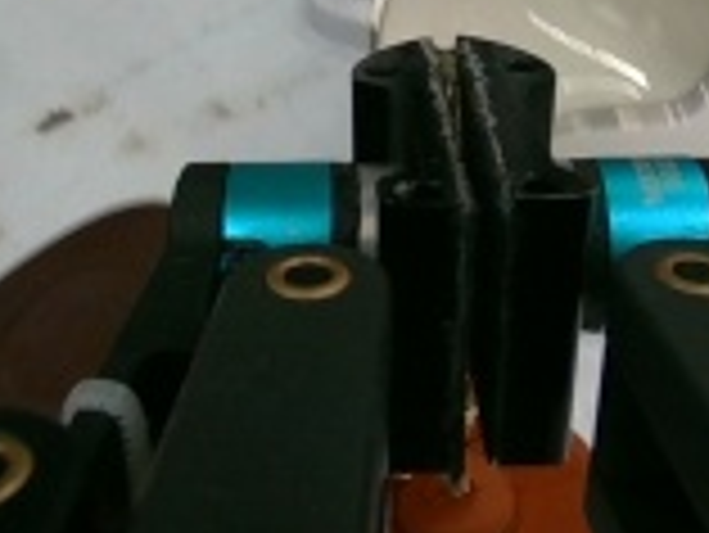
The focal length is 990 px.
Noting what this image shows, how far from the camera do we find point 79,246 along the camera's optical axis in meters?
0.331

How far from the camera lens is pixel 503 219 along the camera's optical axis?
0.293ft

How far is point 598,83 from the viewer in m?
0.334

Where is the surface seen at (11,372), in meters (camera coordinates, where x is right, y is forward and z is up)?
(-0.102, 0.298, -0.031)

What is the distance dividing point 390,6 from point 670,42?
0.311 ft

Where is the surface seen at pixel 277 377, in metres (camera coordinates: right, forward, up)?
(-0.005, 0.065, -0.007)

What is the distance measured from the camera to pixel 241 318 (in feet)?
0.232

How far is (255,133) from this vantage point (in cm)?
40.2

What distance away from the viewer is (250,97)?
0.417 metres

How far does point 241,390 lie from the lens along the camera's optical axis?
6.4 cm

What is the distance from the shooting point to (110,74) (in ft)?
1.442

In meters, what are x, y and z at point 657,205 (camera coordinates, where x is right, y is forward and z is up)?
(0.028, 0.091, 0.006)

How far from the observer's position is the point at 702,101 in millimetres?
253

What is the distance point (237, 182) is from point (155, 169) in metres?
0.306
